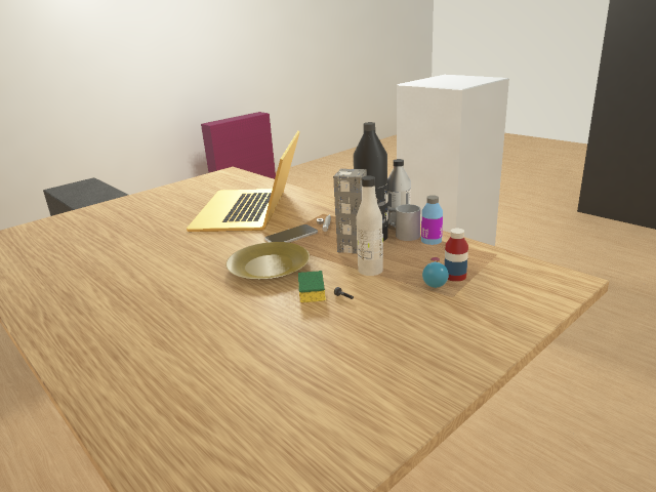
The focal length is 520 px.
[request] Estimate, in the real 3D scene, the distance from the mug at 406,221 to the box at 347,207. Use centimetres. Just the number.
[reply] 18
[request] Find the real distance, not the image one, between the point at 214,224 and the bottle at 398,189. Use centimetres. Just the number.
[reply] 55
[request] What's the depth of the mug at 406,221 in this frame? Use centimetres. Just the number.
[reply] 137
